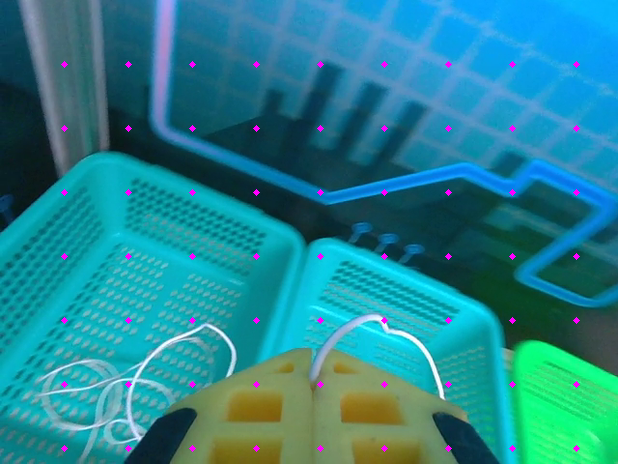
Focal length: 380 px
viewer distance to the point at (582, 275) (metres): 0.457
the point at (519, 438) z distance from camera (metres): 0.400
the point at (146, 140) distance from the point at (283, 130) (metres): 0.166
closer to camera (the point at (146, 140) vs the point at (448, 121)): point at (448, 121)
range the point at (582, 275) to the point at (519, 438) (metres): 0.210
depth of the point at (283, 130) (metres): 0.387
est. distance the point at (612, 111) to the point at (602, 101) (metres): 0.015
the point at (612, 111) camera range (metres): 0.317
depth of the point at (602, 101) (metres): 0.312
